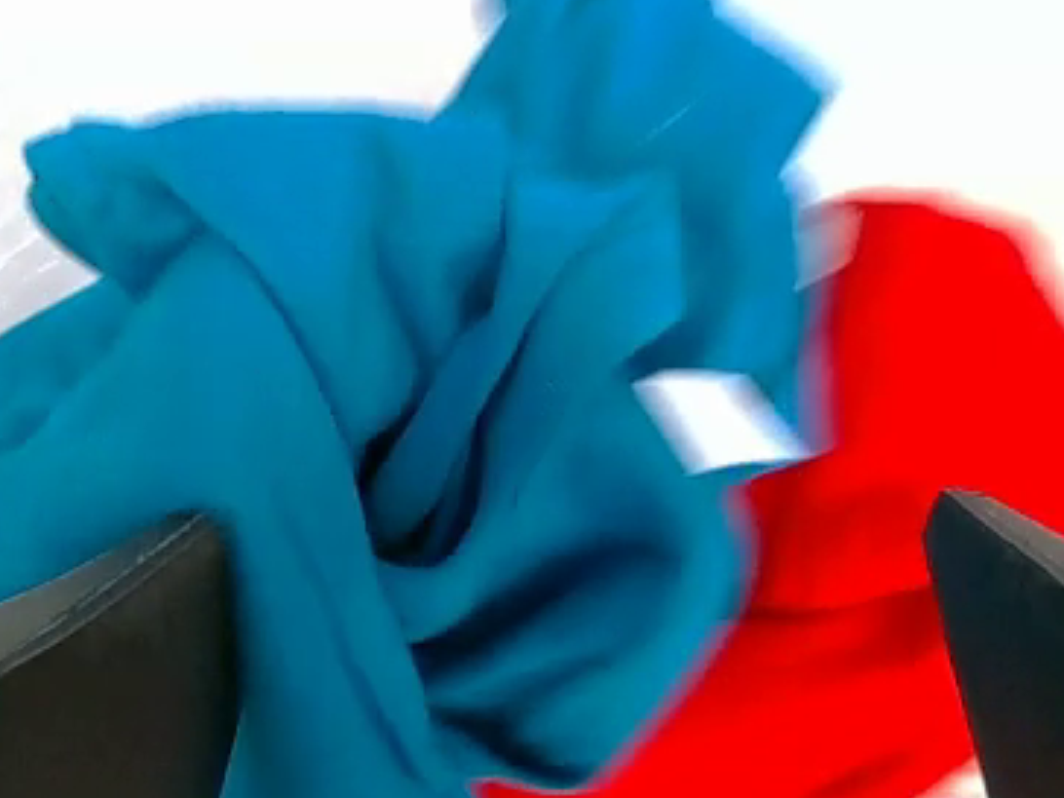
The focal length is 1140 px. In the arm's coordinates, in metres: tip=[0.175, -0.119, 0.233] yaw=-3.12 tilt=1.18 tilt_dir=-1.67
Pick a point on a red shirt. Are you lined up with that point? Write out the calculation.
Red shirt: at (869, 641)
Going straight down, the gripper lands at: (397, 640)
Offset right in the picture: about 0.105 m
Offset up in the picture: about -0.004 m
Picture right, in the arm's axes = (cos(yaw), sin(yaw)) = (cos(-3.12), sin(-3.12)) = (-1.000, -0.022)
Picture up, in the arm's axes = (-sin(yaw), cos(yaw)) = (0.022, -1.000)
Move = offset right * picture right + offset up * picture up = 0.105 * (-1.000, -0.022) + (-0.004) * (0.022, -1.000) = (-0.105, 0.002) m
Goal = tip + move = (0.175, -0.119) + (-0.105, 0.002) = (0.070, -0.117) m
Distance to move = sqrt((-0.105)^2 + 0.002^2) = 0.105 m
Lined up (within 0.02 m)? 0.105 >= 0.02, so no
